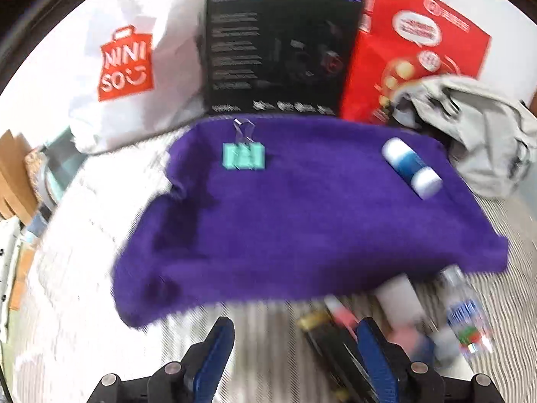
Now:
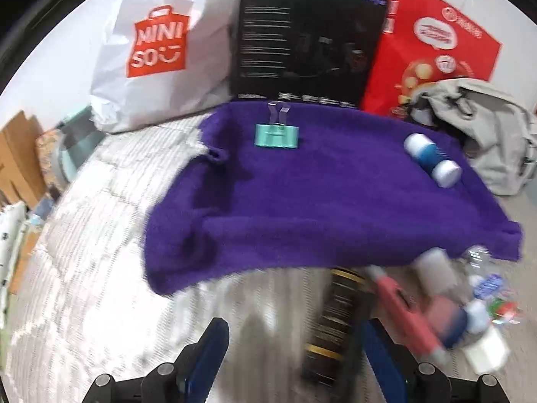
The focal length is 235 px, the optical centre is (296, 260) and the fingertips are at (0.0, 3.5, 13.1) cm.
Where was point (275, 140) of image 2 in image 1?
[243, 160]
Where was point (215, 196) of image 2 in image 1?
[178, 233]
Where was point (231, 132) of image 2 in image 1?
[197, 157]
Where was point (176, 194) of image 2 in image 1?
[139, 238]
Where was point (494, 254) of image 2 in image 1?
[476, 270]
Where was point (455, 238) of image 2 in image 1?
[433, 257]
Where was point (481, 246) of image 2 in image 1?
[457, 266]
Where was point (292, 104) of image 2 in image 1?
[261, 118]
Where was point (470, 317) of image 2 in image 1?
[437, 346]
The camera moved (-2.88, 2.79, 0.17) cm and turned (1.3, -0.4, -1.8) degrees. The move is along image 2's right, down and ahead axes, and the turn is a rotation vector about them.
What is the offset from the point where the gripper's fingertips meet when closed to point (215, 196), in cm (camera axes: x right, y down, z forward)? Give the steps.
In image 1: (178, 233)
Lens distortion: large, but it mostly cancels out here
Without the rotation = (178, 233) rotated by (-1.3, 0.4, 1.8) degrees = (181, 235)
Disparity in y = 235 - 196 = 39 px
Pixels from centre = 235 - 260 = -25 px
Depth = (focal length * move down - pixels from centre * move ahead) / disparity = (235 * 2.79 - (-25) * 0.17) / 39 = (655.65 - (-4.25)) / 39 = 659.9 / 39 = 16.9 cm
Right of the camera: about -6.3 cm
Down from the camera: about -4.9 cm
From the fingertips = (right, down, depth) - fingertips = (-6.3, -4.9, 16.9) - (0.0, 3.5, 13.1) = (-6.3, -8.4, 3.8) cm
Between the fingers? no
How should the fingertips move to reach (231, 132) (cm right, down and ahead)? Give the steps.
In image 1: (197, 157)
Lens distortion: too large to triangulate
Estimated depth: about 21.7 cm
Right of the camera: about -7.0 cm
Down from the camera: about -13.6 cm
From the fingertips = (right, down, depth) - fingertips = (-7.0, -13.6, 21.7) - (0.0, 3.5, 13.1) = (-7.0, -17.1, 8.6) cm
Between the fingers? no
